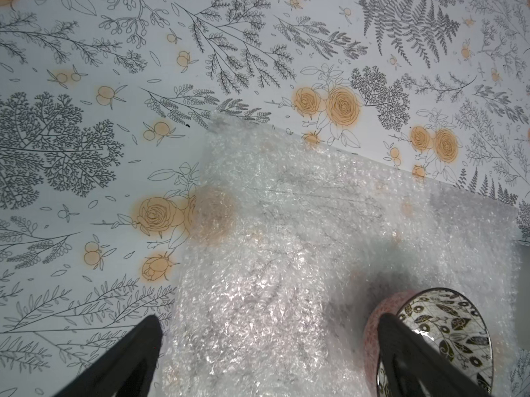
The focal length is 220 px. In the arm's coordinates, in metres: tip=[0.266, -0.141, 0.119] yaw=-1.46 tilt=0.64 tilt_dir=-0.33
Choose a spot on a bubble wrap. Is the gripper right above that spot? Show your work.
Bubble wrap: pixel (335, 232)
Spot straight below the gripper: (231, 272)
Error right in the image ≈ 0.103 m
Error up in the image ≈ 0.031 m
Image right, in the arm's axes = (cos(yaw), sin(yaw)) = (cos(-1.46), sin(-1.46)) = (0.111, -0.994)
Image up, in the arm's axes = (-sin(yaw), cos(yaw)) = (0.994, 0.111)
Move = error right · image right + error up · image up = 0.103 · (0.111, -0.994) + 0.031 · (0.994, 0.111) = (0.042, -0.099) m
Target = tip + move = (0.266, -0.141) + (0.042, -0.099) = (0.308, -0.240) m
Length of the move = √(0.042² + (-0.099)²) = 0.108 m
Lined up (within 0.02 m)? 0.108 ≥ 0.02, so no
